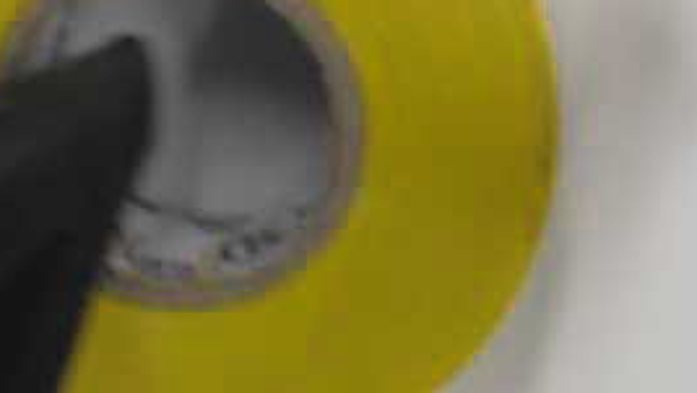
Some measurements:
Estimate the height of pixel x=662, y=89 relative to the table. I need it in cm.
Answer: about 0.0 cm
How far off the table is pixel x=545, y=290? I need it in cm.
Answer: about 0.0 cm
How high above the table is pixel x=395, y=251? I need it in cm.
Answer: about 2.2 cm
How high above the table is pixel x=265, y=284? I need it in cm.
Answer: about 2.1 cm
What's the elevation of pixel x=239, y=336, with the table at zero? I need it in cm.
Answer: about 2.1 cm
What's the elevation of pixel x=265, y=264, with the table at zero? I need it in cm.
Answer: about 2.0 cm
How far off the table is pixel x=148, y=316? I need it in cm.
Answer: about 2.1 cm
